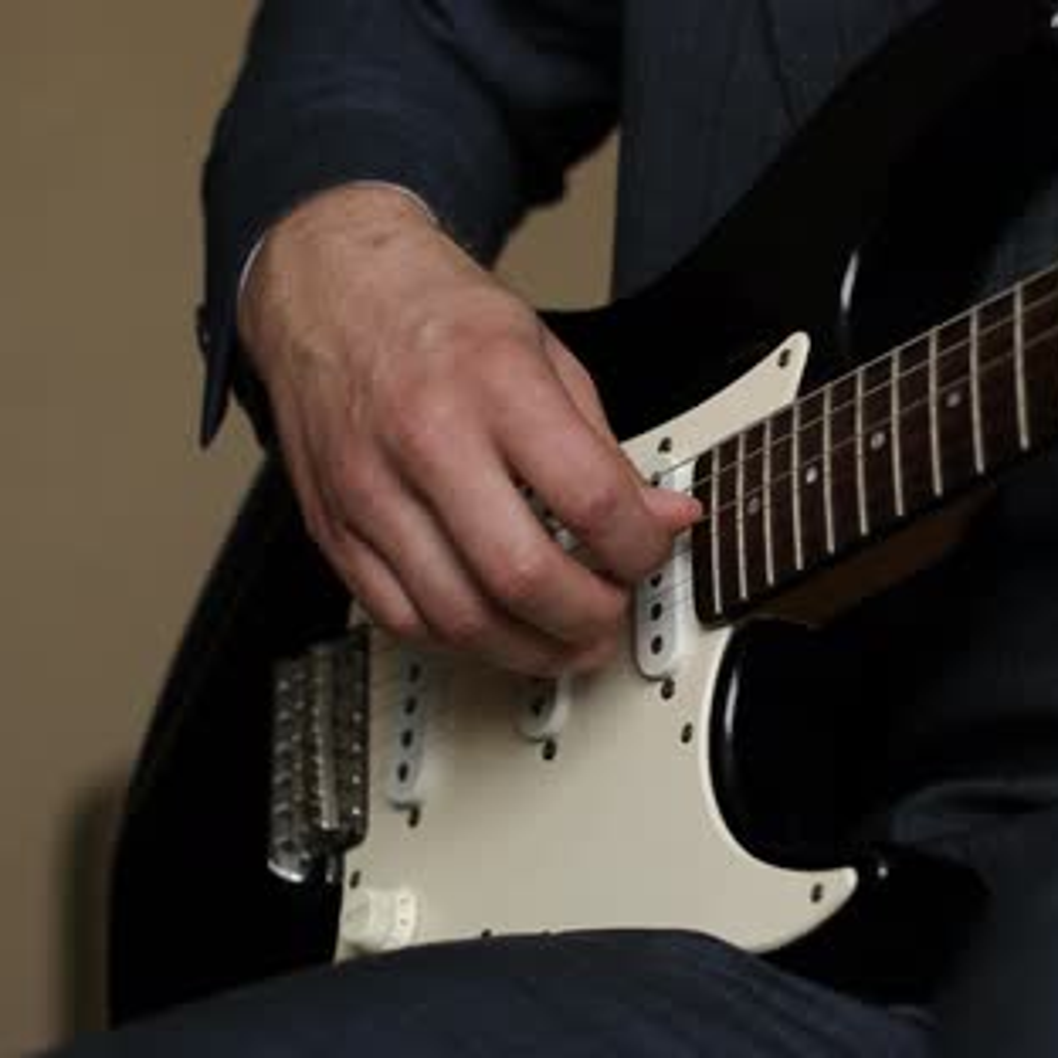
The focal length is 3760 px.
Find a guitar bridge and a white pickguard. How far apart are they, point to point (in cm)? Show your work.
Guitar bridge: at (320, 757), depth ≈ 140.3 cm
White pickguard: at (578, 791), depth ≈ 128.6 cm
Gap across the image ≈ 10.8 cm
Depth gap = 140.3 − 128.6 = 11.7 cm
Distance = √(gap across the image² + depth gap²) = √(10.8² + 11.7²) = 15.9 cm
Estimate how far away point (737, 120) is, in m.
1.378
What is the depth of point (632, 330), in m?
1.326
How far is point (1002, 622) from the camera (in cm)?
124.2
